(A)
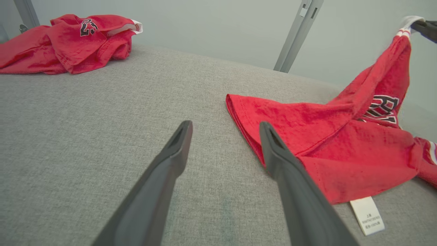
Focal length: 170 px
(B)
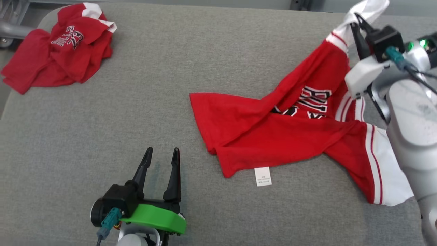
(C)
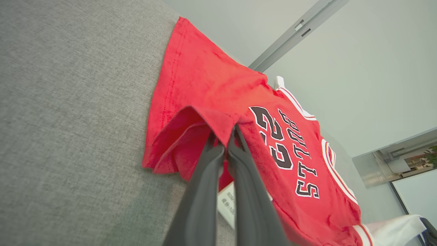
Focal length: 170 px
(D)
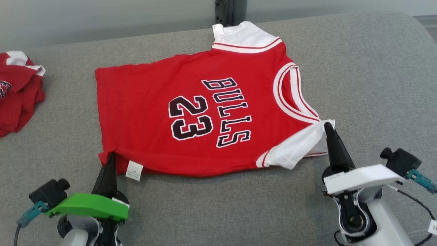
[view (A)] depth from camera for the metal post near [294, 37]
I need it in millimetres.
631
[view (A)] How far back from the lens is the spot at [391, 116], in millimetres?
234
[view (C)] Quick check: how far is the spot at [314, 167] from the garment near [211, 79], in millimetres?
242
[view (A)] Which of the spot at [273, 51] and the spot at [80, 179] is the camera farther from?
spot at [273, 51]
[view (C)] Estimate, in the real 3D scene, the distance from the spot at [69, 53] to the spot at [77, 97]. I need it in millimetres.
45
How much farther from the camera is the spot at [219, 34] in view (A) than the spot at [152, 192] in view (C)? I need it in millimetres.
510
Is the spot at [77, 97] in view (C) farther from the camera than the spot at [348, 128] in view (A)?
no
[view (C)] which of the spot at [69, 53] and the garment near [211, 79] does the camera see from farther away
garment near [211, 79]
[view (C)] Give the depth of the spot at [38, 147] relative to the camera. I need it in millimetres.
95
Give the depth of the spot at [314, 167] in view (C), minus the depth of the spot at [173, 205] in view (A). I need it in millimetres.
158
